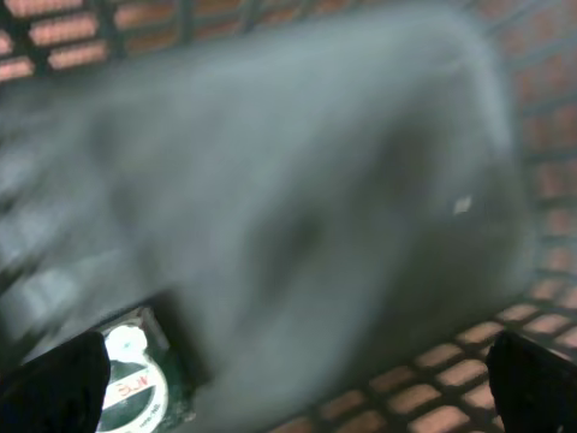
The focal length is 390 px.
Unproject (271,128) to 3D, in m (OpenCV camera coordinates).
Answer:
(-0.011, -0.056, 0.248)

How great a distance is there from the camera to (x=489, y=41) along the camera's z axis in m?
0.291

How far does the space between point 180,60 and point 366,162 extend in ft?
0.438

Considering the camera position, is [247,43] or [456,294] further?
[456,294]

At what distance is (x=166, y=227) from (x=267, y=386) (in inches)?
4.60

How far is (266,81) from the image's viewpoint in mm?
246

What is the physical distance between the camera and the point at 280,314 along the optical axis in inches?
9.78

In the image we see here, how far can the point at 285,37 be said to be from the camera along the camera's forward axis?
0.248m

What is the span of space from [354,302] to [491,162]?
149 millimetres

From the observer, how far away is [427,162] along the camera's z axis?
27.6 centimetres

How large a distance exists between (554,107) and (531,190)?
0.203 ft

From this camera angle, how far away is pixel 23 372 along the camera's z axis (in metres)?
0.075

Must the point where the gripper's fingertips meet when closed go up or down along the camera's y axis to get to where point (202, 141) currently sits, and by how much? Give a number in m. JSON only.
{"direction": "up", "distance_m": 0.079}

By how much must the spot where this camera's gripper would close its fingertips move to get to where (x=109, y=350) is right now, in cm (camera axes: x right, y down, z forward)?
(-9.3, 3.5, 10.6)

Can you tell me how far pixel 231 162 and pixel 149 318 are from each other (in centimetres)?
10.3

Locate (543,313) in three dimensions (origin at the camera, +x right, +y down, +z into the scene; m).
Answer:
(0.173, 0.066, 0.260)

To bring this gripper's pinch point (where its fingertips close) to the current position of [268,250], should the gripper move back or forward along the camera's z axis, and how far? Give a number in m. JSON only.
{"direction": "forward", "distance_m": 0.153}

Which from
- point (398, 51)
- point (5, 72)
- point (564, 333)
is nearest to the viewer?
point (5, 72)

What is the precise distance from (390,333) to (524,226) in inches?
5.37

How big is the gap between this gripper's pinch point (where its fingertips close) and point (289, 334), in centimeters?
15.9

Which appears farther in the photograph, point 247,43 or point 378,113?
point 378,113

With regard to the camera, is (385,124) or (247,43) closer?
(247,43)

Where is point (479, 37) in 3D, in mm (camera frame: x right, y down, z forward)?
(144, -135, 291)

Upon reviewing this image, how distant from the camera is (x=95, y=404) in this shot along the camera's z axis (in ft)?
0.307

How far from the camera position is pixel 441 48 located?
0.917ft

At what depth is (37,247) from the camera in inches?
8.51

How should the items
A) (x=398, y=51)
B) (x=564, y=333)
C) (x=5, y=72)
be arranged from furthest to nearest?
(x=398, y=51) → (x=564, y=333) → (x=5, y=72)
